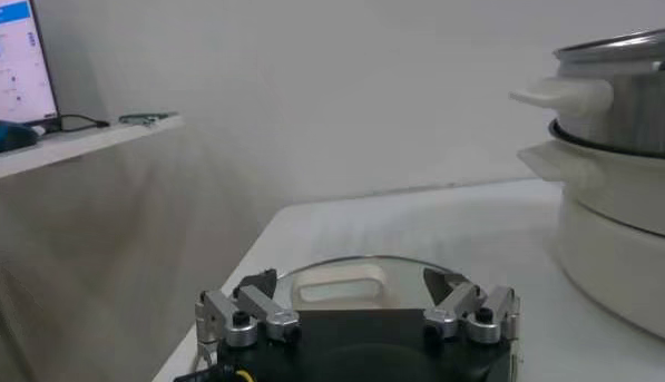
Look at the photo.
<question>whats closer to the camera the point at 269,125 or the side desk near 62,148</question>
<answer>The side desk near 62,148.</answer>
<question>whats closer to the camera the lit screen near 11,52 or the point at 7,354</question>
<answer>The lit screen near 11,52.</answer>
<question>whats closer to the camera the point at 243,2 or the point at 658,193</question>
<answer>The point at 658,193.</answer>
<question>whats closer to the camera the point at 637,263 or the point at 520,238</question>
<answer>The point at 637,263.</answer>
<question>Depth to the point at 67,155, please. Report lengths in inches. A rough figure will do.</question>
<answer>About 16 inches.</answer>
